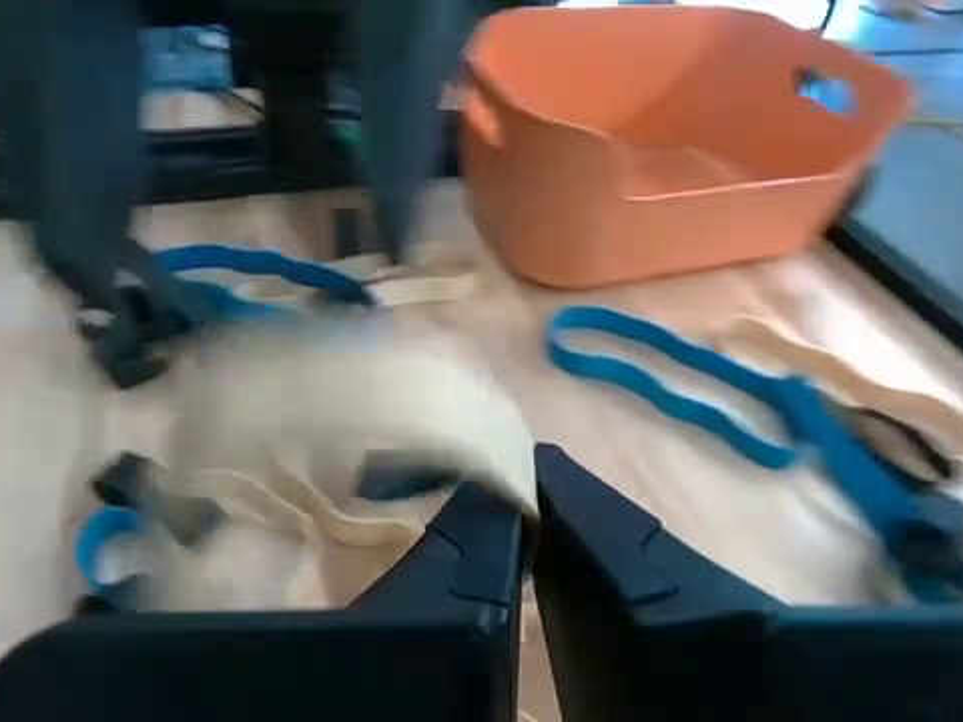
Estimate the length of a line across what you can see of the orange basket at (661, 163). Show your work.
True size ≈ 26.3 cm
Edge pixels: (464, 147), (877, 147)
Size in pixels = 877 − 464 = 413 px
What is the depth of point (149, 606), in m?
0.246
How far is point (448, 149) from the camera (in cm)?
50.9
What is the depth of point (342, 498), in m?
0.301
